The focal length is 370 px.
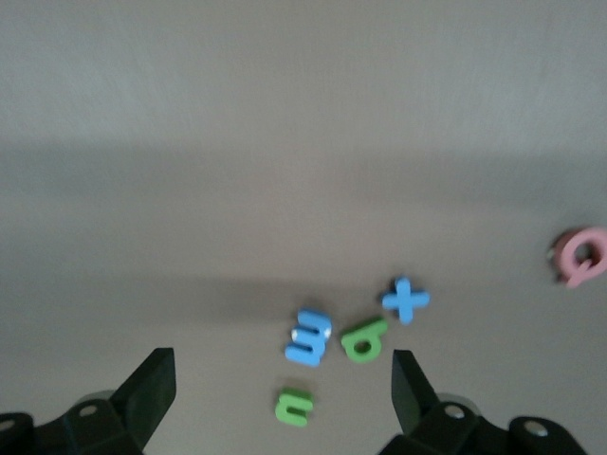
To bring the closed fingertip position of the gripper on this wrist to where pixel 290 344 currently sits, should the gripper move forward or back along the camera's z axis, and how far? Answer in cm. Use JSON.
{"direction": "forward", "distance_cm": 8.3}

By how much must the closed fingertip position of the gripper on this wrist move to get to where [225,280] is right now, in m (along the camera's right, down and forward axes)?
(-0.042, -0.031, 0.075)

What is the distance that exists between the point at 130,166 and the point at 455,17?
20.4 cm

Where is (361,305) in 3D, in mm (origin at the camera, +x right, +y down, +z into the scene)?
(36, 49, 242)

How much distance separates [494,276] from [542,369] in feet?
0.265

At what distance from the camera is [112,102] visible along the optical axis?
0.694 feet

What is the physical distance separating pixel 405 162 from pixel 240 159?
9.8 cm

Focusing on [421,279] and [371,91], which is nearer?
[371,91]

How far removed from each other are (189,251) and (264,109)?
100 mm

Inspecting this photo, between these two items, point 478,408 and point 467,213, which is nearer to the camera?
point 467,213

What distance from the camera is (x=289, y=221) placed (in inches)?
8.99

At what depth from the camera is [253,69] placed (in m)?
0.206

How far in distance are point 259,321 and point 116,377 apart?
11.3 cm

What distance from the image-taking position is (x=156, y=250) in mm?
234

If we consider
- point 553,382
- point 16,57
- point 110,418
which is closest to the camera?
point 110,418

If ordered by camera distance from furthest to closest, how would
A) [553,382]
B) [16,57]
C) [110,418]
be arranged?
[553,382], [16,57], [110,418]

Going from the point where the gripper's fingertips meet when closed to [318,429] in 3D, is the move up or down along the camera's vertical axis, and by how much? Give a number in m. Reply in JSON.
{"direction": "down", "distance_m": 0.083}

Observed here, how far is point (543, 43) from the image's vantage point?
0.201 m

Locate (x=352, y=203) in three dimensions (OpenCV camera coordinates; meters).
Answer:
(0.028, -0.017, 0.225)

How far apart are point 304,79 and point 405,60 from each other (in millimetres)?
57

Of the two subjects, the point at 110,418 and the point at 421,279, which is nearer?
the point at 110,418

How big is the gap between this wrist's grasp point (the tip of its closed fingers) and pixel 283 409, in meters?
0.112

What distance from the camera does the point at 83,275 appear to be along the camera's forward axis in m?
0.239

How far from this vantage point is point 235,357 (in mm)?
253

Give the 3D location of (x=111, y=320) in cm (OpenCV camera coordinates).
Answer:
(-13.2, 6.1, 24.7)

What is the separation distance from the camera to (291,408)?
26.2cm

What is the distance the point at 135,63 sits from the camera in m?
0.206
